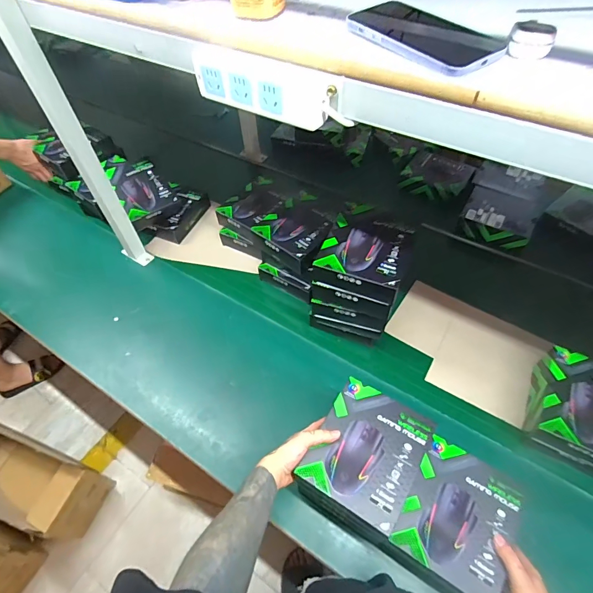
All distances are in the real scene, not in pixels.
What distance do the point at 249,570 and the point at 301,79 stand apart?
56.2 centimetres

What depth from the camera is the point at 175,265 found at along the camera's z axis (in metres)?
1.028

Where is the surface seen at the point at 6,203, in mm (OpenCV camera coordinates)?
(-939, -300, 1210)

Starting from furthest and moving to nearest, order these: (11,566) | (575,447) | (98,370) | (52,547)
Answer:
(52,547) → (11,566) → (98,370) → (575,447)

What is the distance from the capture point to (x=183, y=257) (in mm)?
1053

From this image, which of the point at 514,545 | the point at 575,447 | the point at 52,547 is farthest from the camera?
the point at 52,547

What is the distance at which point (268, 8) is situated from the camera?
436mm

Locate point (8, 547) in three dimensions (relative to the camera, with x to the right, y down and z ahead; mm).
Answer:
(-823, 718, 1068)

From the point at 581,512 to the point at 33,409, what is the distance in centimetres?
178.8

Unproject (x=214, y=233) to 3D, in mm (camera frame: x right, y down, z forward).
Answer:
(-239, -184, 1095)

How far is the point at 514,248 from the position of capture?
1056mm

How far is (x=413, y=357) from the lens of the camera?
2.712ft

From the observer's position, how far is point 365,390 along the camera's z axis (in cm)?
62.6

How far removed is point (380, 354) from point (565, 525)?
43.4cm

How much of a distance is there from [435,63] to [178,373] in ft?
2.403

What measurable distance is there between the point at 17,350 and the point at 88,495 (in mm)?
820

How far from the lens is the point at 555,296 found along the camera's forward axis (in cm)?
105.2

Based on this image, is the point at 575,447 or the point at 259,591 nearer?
the point at 575,447

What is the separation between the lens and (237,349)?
85.8 cm

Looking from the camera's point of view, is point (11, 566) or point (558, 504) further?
point (11, 566)

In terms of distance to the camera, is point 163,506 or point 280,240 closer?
point 280,240

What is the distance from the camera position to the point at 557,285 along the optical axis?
1.017m

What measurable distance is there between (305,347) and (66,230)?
2.729ft
